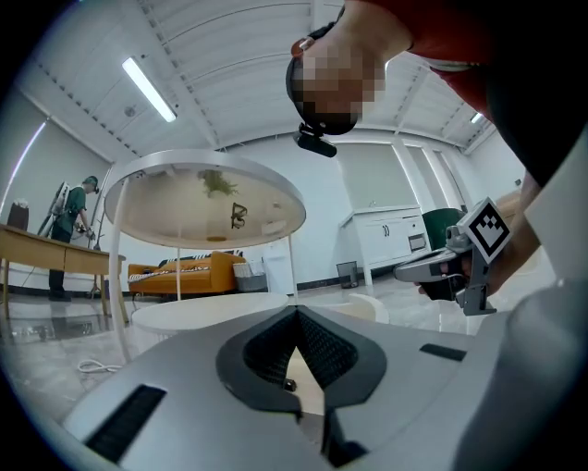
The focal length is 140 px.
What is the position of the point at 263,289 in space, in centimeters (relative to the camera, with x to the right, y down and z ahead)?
(-31.3, 54.4, 134.7)

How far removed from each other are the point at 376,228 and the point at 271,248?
1208mm

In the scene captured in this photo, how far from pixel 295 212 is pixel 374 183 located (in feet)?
8.04

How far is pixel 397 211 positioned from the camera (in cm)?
144.9

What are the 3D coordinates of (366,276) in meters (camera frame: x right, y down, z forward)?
(0.742, 0.415, 1.313)

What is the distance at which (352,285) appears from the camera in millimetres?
1369

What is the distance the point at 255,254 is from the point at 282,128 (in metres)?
2.36

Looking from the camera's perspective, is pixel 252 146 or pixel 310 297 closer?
pixel 310 297

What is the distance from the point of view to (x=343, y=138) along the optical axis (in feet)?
7.91

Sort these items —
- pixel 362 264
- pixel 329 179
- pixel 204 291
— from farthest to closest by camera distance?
1. pixel 329 179
2. pixel 362 264
3. pixel 204 291

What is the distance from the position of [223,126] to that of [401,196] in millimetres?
3554

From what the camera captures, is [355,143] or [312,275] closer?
[312,275]

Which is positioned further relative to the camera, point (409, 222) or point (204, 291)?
point (409, 222)

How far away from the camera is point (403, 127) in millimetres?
2148

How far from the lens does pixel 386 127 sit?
2.18 meters

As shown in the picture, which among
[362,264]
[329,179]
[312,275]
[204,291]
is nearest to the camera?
[204,291]

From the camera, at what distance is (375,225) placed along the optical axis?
1.42 m

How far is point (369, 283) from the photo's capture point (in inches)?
51.04

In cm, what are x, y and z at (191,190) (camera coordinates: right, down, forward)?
(-19.0, -8.5, 22.0)

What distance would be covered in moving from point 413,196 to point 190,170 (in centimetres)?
316.8

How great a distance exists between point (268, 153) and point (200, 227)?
246.5cm

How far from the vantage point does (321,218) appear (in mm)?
1996

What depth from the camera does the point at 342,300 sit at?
95.5cm
